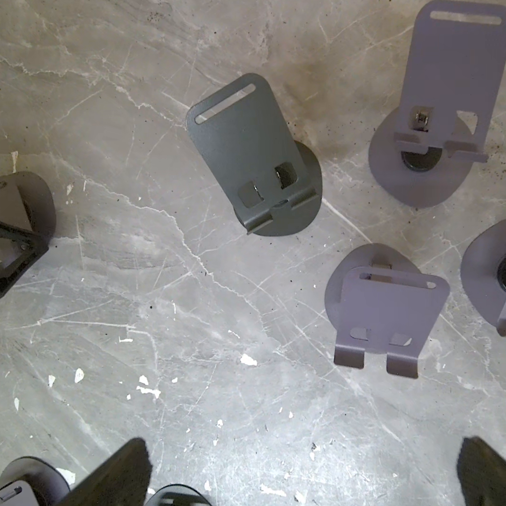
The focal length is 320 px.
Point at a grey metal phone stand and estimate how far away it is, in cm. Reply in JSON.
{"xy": [264, 169], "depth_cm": 22.2}
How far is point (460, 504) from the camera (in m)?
0.264
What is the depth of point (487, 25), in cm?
19.3
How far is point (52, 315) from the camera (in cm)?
31.2
